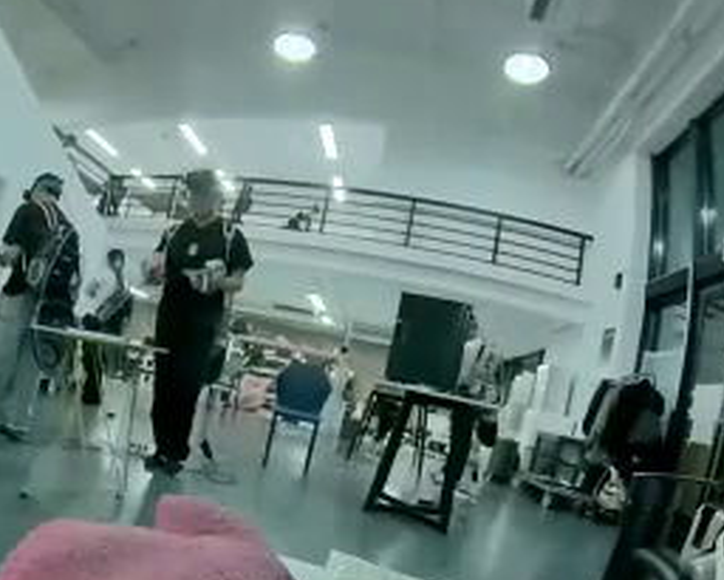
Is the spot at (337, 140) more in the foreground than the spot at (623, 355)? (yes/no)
no
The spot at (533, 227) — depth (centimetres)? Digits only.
668
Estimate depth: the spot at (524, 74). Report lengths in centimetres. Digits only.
597
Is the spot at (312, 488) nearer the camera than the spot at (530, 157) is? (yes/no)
yes
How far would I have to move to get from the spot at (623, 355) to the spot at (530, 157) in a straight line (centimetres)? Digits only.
325
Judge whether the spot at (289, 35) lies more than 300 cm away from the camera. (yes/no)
yes
